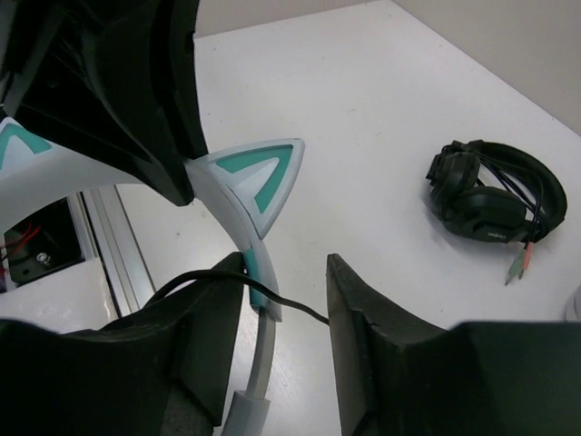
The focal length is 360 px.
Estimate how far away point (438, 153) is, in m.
0.540
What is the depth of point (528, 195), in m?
0.493
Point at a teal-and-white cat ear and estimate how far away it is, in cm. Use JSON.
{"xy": [259, 172], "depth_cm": 16.0}
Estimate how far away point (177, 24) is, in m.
0.115
